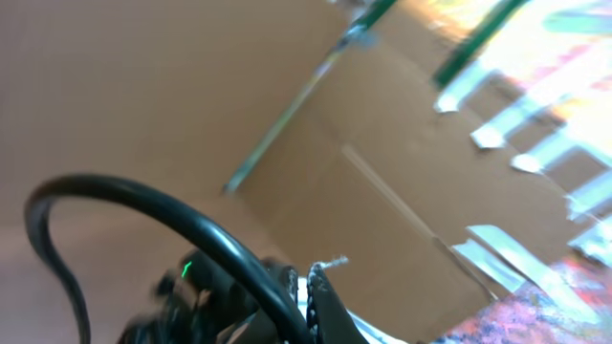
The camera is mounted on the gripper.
How far back from the lens is the surface at 509,122 (mm)?
roughly 774 millimeters
500 millimeters — is the surface at 526,160 closer than that to the camera?
no
Is it the case that the surface at 238,97 is closer to the camera than the surface at 62,315?
no
Work out whether the surface at 448,59 or the surface at 279,316 is the more distant one.
the surface at 448,59
From the camera, how far is the surface at 130,53 (mm)?
roughly 538 millimeters
